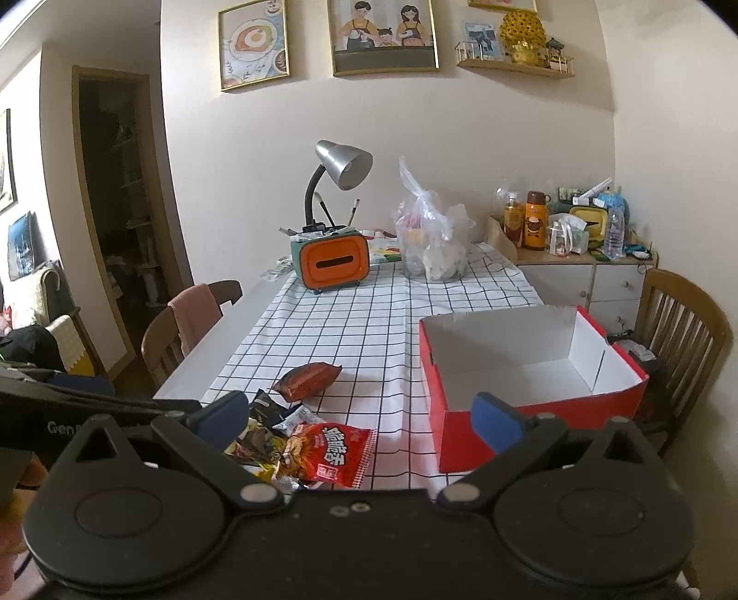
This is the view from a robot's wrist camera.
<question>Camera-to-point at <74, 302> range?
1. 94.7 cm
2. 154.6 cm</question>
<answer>2</answer>
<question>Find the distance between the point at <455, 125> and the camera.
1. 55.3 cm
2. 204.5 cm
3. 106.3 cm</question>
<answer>3</answer>
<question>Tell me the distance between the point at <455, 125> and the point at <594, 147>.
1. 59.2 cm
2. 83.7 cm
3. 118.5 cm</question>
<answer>1</answer>
